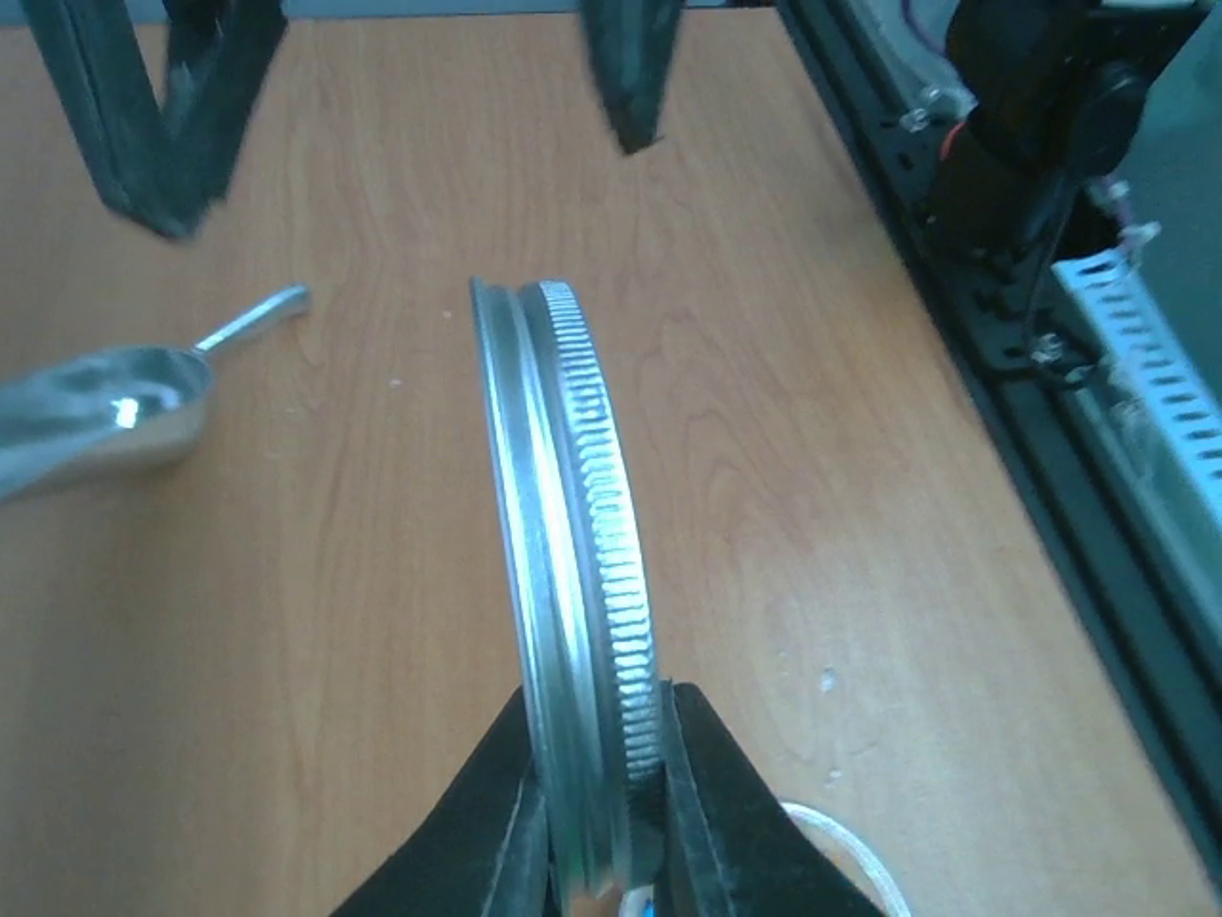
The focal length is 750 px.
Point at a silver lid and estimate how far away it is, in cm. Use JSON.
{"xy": [558, 463], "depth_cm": 7.6}
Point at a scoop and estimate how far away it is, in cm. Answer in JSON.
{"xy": [107, 411], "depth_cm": 28.6}
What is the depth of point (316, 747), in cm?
27.1
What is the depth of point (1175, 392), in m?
0.377
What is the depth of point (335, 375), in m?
0.354
